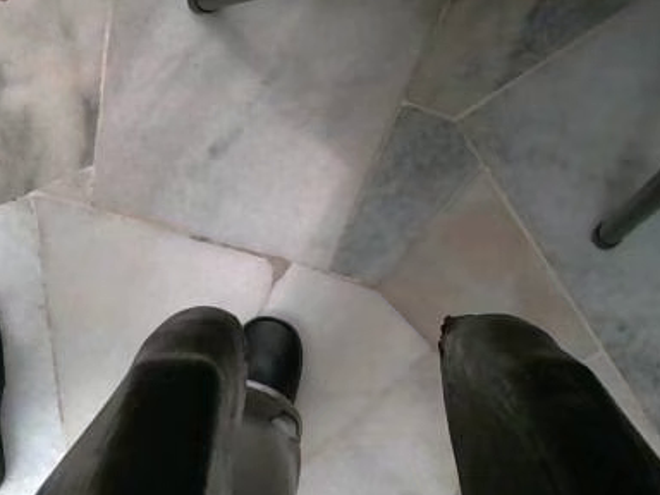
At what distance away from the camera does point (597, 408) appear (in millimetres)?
70

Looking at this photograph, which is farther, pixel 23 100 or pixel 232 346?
pixel 23 100

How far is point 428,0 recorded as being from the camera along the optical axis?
0.666m

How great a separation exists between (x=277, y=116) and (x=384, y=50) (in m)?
0.117

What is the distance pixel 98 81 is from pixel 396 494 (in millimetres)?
477

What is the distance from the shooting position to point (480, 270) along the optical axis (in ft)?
2.143

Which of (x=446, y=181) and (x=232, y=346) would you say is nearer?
(x=232, y=346)

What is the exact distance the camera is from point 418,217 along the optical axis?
654 millimetres

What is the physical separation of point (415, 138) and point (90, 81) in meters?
0.309

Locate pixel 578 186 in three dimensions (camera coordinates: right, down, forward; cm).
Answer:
(23.2, -5.6, 66.1)

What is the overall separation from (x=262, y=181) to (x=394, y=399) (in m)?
0.239

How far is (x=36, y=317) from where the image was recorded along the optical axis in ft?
2.080

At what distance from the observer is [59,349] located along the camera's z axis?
2.077 feet

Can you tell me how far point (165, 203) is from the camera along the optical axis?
64.5 cm

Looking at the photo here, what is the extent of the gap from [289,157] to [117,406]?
59.4 centimetres

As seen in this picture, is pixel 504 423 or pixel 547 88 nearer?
pixel 504 423

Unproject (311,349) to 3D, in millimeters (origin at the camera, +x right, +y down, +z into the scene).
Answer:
(-17, 96, 643)

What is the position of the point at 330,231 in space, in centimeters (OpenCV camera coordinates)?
(0.0, -1.4, 65.0)

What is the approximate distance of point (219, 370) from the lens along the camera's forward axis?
0.075m

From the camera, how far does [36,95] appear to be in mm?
646

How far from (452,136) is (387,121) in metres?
0.063
